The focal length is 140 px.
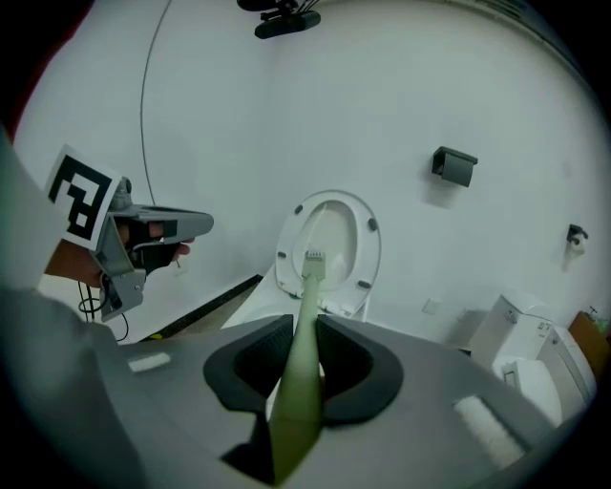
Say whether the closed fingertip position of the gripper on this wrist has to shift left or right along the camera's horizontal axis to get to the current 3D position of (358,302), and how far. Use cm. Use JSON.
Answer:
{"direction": "right", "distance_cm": 17.9}

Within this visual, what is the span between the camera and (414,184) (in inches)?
21.36

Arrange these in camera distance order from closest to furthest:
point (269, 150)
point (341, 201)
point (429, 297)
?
point (341, 201)
point (429, 297)
point (269, 150)

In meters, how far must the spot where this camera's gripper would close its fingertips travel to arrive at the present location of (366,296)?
0.38

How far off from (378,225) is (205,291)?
1026 millimetres

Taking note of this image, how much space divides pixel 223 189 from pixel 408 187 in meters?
0.98

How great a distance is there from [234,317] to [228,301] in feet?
2.29

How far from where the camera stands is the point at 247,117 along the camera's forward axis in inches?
27.37

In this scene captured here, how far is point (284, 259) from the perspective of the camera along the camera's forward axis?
1.798 ft

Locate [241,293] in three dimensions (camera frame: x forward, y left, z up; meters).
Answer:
(1.096, 0.524, -0.400)

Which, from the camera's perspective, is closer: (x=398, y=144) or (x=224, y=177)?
(x=398, y=144)

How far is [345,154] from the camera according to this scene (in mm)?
662

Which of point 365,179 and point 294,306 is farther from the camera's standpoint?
point 365,179

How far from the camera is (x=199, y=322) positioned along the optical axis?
0.73 meters

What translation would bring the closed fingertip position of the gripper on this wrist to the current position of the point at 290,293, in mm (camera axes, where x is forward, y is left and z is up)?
(444, 49, -139)

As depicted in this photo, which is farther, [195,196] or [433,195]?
[195,196]

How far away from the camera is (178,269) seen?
61.7cm

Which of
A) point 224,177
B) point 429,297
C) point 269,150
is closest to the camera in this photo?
point 429,297

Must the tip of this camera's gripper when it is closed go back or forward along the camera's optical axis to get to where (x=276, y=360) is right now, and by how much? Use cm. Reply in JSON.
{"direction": "back", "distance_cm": 2.9}

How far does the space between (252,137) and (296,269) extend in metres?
0.90

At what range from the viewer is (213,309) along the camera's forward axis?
0.86 metres

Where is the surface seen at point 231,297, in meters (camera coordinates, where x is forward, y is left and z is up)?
(1.013, 0.569, -0.407)

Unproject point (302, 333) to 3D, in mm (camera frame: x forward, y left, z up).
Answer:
(101, 2, -69)

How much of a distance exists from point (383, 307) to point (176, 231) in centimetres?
94.3

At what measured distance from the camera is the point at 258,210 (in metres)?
1.04

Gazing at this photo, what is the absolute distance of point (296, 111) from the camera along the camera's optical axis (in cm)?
70.3

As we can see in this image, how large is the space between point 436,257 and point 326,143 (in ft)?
2.69
